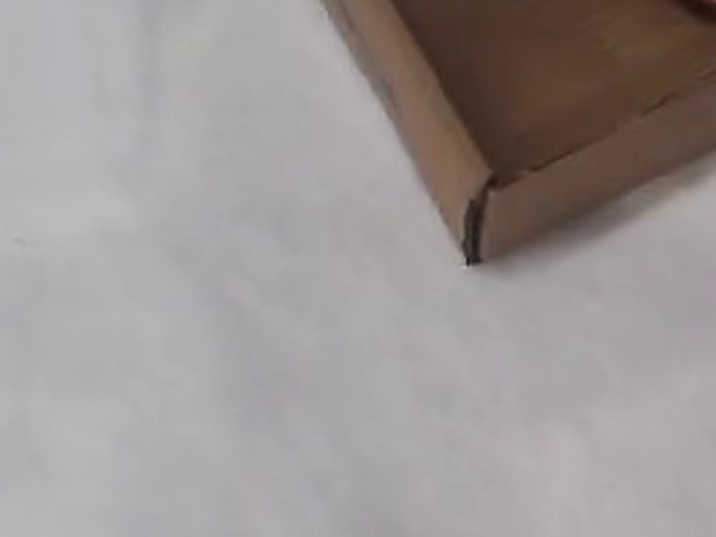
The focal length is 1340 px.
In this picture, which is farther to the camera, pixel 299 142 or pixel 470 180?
pixel 299 142

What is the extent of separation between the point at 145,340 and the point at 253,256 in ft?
0.103

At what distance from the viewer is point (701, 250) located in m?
0.321

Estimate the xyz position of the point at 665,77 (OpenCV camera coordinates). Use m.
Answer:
(0.078, -0.049, 0.334)

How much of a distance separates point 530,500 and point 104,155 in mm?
131

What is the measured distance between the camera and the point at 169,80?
0.340 m

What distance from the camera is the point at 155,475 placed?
1.026 ft

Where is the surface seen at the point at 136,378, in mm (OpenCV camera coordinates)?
(-50, 25, 319)

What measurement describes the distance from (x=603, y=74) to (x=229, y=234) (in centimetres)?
10.1

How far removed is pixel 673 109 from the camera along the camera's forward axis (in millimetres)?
285

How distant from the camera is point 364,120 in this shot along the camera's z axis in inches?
13.18

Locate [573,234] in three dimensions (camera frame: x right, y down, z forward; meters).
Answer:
(0.052, -0.008, 0.324)

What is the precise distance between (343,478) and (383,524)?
0.014m

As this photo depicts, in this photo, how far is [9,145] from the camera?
0.337m

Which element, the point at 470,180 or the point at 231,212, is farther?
the point at 231,212

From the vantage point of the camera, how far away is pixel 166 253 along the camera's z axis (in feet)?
1.074

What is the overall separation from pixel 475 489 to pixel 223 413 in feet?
0.199

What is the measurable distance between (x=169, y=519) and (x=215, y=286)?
55mm

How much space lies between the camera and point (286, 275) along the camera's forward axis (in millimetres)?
324

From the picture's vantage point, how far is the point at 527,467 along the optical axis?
30.8 cm
